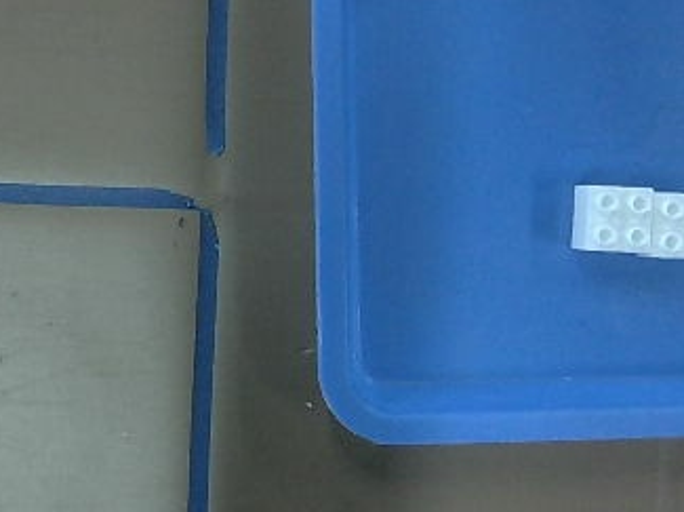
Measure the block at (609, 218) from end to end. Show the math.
True size: about 3.7 cm
Edge pixels: (572, 216), (652, 221)
Apparent size = sqrt((652 - 572)^2 + (221 - 216)^2) = 80 px
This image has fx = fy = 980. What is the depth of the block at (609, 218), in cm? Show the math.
Depth = focal length * true size / apparent size = 980 * 3.7 / 80 = 45.3 cm
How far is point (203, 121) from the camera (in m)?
0.489
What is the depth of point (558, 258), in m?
0.496
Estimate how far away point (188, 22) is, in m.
0.487
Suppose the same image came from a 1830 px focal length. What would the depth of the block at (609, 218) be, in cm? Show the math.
Depth = focal length * true size / apparent size = 1830 * 3.7 / 80 = 84.6 cm
